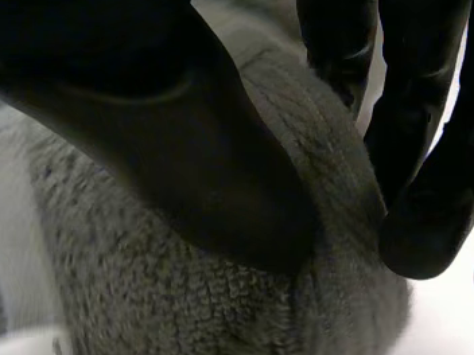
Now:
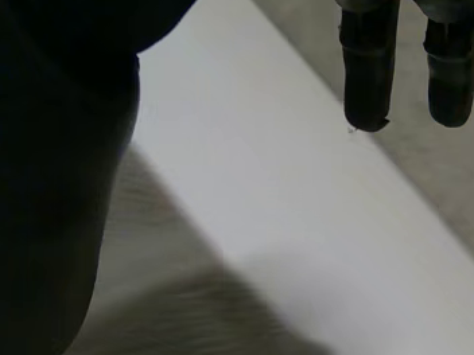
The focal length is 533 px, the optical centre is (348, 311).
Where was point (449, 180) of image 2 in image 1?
out of view
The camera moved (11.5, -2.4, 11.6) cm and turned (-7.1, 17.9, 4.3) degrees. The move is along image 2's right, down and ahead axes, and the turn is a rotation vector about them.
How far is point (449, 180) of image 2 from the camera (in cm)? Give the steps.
Same point in image 1: out of view, so can't triangulate
Depth by eye ~ 55.6 cm
